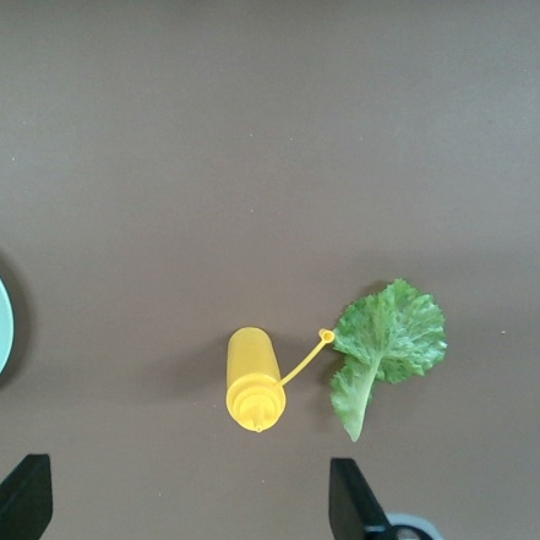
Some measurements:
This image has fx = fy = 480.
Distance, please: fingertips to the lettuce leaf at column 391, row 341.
14.8 inches
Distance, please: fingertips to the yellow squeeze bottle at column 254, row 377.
8.5 inches
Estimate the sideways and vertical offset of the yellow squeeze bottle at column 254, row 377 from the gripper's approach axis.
right: 1.4 inches, down: 1.2 inches
